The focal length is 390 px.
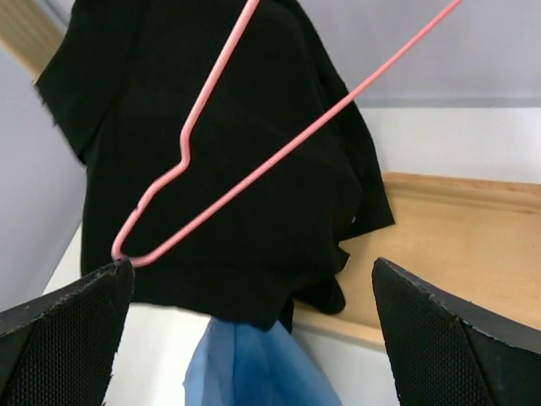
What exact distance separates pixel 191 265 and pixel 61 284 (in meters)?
0.550

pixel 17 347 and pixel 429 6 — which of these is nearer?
pixel 17 347

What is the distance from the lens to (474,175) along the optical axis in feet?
1.882

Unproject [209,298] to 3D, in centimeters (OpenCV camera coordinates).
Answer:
(-5.1, 8.0, 32.4)

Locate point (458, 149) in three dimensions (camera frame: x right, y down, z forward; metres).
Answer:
(0.289, -0.082, 0.605)

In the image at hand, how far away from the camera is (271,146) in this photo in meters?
0.359

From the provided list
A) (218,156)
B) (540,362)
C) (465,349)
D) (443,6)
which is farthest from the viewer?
(443,6)

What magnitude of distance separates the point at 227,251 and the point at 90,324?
227mm

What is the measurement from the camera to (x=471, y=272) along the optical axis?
1.633 feet

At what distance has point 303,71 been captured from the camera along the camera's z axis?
41.1 cm

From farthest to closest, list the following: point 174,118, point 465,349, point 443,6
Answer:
point 443,6 → point 174,118 → point 465,349

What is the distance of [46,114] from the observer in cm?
77.8

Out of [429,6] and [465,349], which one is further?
[429,6]

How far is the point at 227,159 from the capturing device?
317mm

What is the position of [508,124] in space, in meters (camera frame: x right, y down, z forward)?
(0.362, -0.118, 0.599)

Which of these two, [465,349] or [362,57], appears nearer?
[465,349]

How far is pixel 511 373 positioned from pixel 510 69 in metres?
0.651

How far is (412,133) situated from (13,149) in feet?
2.386

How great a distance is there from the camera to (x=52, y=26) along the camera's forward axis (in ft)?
1.171

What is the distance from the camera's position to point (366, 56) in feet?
2.131

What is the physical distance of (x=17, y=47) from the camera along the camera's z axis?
0.330 meters

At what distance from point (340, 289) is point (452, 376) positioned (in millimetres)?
459

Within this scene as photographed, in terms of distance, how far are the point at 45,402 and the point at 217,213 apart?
0.232 metres
